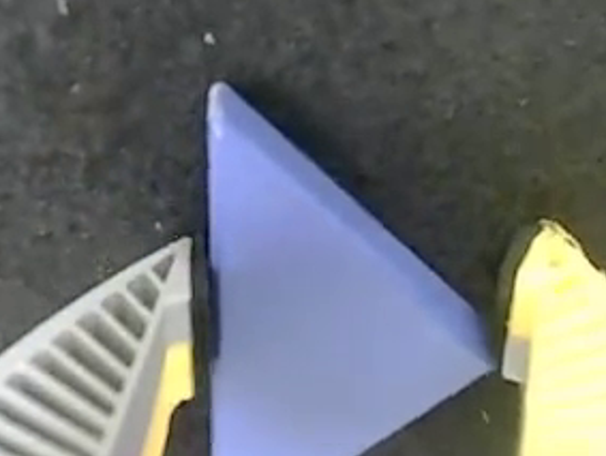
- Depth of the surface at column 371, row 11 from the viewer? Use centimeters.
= 10.7
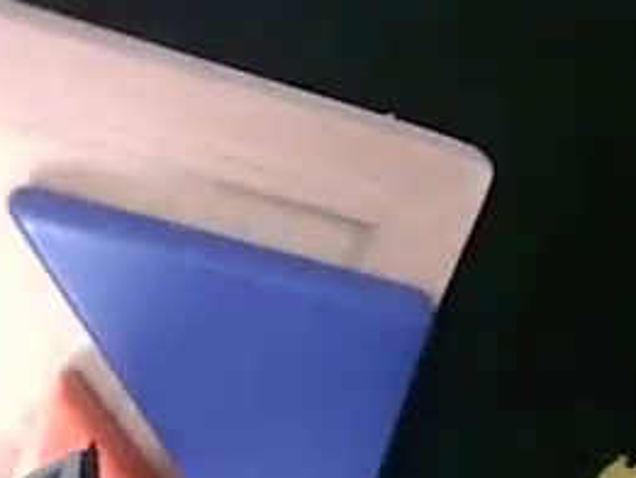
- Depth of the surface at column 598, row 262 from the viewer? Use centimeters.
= 15.5
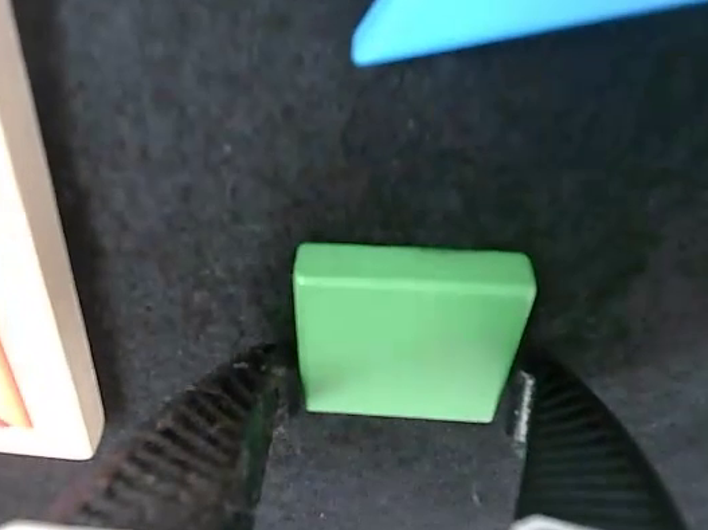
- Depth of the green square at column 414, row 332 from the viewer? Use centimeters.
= 10.8
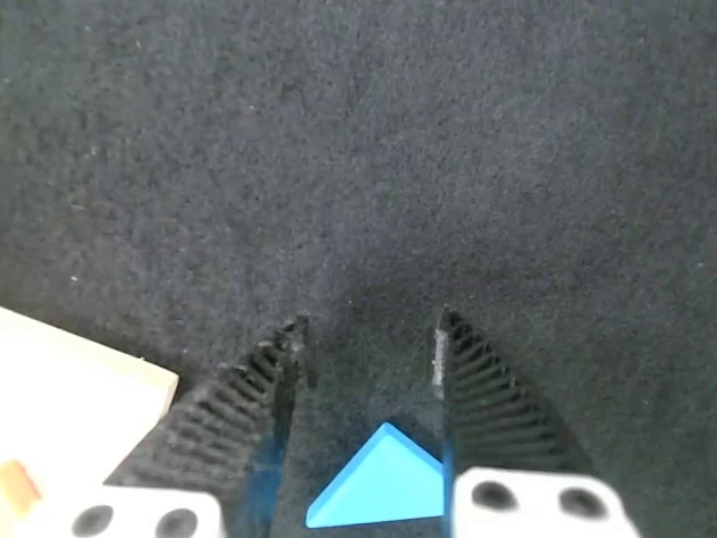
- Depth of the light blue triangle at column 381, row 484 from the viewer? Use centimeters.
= 13.5
